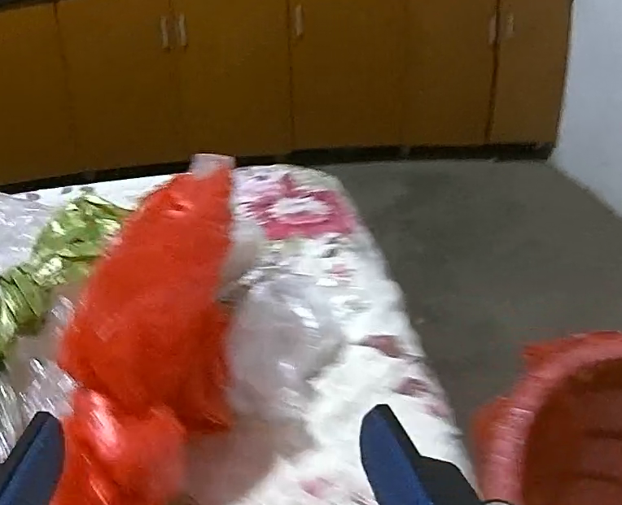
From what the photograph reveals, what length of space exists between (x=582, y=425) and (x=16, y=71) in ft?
5.89

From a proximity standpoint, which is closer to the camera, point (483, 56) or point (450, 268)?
point (450, 268)

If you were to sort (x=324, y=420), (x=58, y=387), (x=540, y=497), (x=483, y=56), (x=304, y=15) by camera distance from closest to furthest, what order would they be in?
(x=58, y=387) → (x=324, y=420) → (x=540, y=497) → (x=304, y=15) → (x=483, y=56)

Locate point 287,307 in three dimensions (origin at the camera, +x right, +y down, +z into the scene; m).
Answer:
(-0.014, 0.033, 0.300)

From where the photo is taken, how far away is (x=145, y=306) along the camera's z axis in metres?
0.18

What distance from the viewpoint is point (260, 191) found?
0.51 m

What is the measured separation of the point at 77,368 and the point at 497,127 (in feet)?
6.68

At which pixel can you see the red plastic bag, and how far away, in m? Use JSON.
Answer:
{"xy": [159, 344], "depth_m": 0.191}

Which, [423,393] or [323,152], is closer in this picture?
[423,393]

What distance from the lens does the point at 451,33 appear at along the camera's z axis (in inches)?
66.63

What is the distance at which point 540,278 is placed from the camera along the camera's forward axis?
1.31m

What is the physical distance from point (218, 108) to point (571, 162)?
1.47 metres

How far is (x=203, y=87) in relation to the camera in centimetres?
162.9

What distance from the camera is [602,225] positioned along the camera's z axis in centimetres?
160.7

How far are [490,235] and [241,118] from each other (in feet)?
3.03

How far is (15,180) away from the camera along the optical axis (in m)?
1.62

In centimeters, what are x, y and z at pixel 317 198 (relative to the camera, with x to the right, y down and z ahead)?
(0.7, -5.4, 50.2)

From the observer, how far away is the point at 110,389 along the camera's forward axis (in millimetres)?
179
